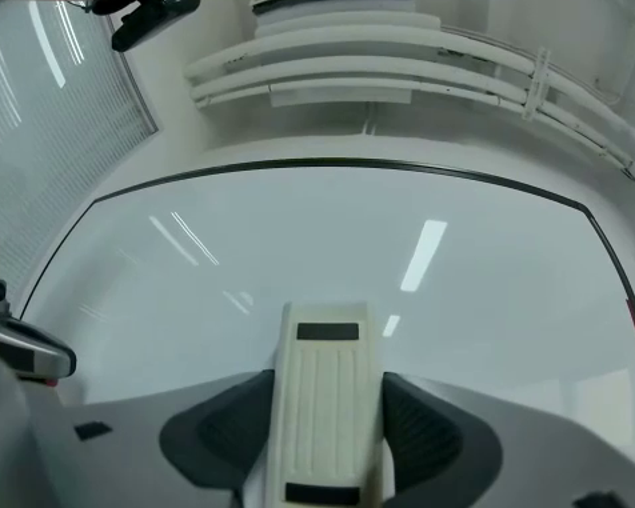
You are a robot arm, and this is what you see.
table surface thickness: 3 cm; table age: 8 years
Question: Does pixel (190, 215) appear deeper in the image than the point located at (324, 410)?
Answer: Yep

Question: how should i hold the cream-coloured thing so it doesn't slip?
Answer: grip it firmly by its two long sides, keeping the pads level with each other.

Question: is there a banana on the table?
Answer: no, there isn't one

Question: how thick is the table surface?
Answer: 3 cm

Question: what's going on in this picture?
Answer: a gripper with black pads is holding a ribbed, cream-coloured plastic object over a glossy white table with dark edging, with white pipes along the wall behind.

